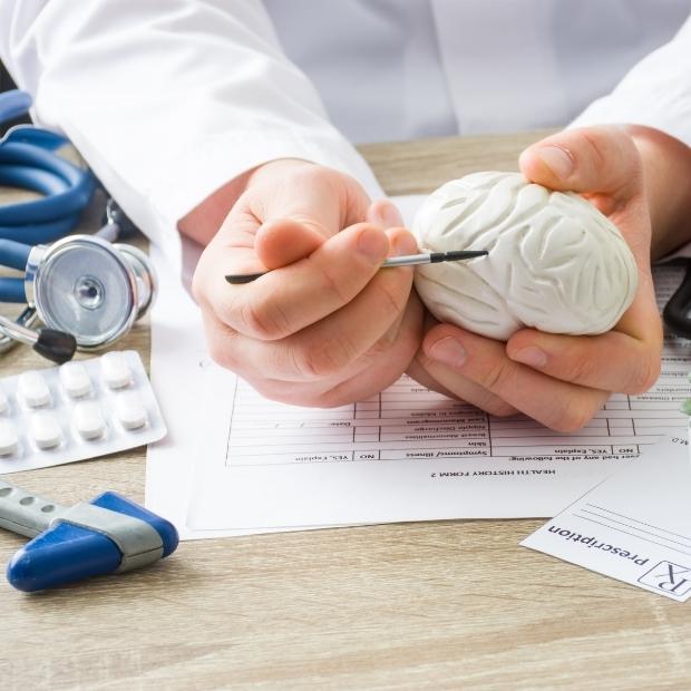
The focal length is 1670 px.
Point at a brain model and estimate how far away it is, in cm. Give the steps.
Position in the image: (522, 258)
Edge pixels: (412, 231), (635, 286)
Apparent size = sqrt((635 - 412)**2 + (286 - 231)**2) = 230 px
Real size ~ 8.5 cm
Depth = focal length * real size / apparent size = 1670 * 8.5 / 230 = 61.7 cm
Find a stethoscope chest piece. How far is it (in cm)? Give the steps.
Position in the image: (89, 288)
Edge pixels: (26, 276), (153, 299)
Apparent size = sqrt((153 - 26)**2 + (299 - 276)**2) = 129 px
Real size ~ 5.7 cm
Depth = focal length * real size / apparent size = 1670 * 5.7 / 129 = 73.8 cm
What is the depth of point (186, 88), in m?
0.822
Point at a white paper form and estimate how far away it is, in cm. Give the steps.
Position in the image: (181, 397)
Edge pixels: (183, 537), (185, 243)
Apparent size = sqrt((185 - 183)**2 + (537 - 243)**2) = 294 px
Real size ~ 12.4 cm
Depth = focal length * real size / apparent size = 1670 * 12.4 / 294 = 70.4 cm
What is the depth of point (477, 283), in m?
0.612
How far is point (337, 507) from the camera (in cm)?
61.1
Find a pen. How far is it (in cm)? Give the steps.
Position in the image: (390, 261)
Edge pixels: (225, 279), (488, 252)
Apparent size = sqrt((488 - 225)**2 + (279 - 252)**2) = 264 px
Real size ~ 9.4 cm
Depth = focal length * real size / apparent size = 1670 * 9.4 / 264 = 59.5 cm
